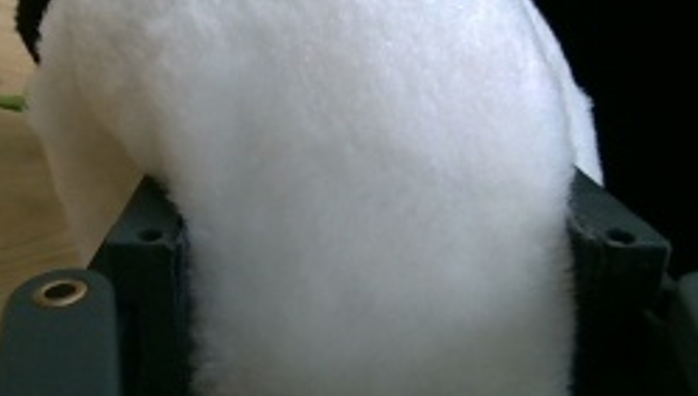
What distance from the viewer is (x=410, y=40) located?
80 millimetres

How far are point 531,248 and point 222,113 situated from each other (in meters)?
0.044

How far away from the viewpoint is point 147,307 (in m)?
0.074

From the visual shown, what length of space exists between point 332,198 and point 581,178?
0.040 m

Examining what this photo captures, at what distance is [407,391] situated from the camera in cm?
7.8

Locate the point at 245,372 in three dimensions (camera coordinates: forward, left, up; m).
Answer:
(0.079, 0.014, -0.023)

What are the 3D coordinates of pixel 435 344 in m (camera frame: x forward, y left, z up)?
(0.078, -0.011, -0.018)

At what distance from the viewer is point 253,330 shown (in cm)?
7.9

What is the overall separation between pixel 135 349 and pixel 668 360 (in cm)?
6.3

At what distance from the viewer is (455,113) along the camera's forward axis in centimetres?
8.0

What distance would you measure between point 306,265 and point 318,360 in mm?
12

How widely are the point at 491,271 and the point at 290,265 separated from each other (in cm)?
2.6

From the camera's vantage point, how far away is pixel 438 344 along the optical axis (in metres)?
0.078

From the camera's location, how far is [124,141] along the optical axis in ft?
0.277

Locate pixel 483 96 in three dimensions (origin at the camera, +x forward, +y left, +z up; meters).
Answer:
(0.081, -0.017, 0.013)

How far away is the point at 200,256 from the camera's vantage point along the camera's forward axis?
3.13 inches

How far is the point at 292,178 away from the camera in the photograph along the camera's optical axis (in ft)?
0.256
